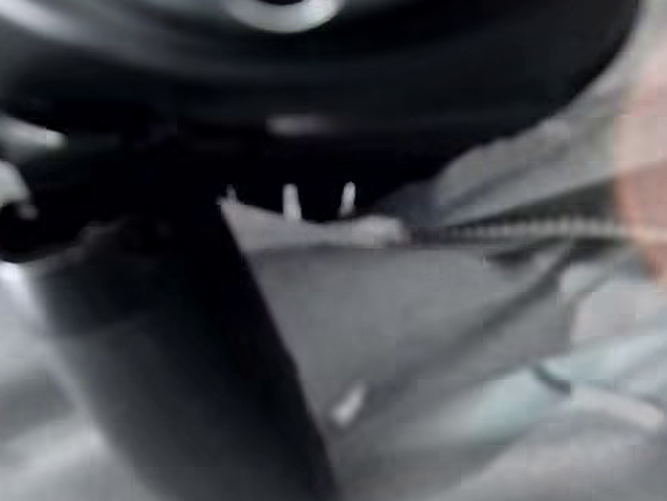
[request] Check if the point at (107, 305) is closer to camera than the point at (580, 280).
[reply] yes
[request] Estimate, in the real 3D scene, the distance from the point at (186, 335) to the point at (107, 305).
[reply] about 1.2cm
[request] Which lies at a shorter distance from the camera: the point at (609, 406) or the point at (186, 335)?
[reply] the point at (186, 335)
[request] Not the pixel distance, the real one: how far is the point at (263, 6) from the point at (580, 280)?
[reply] about 12.3cm
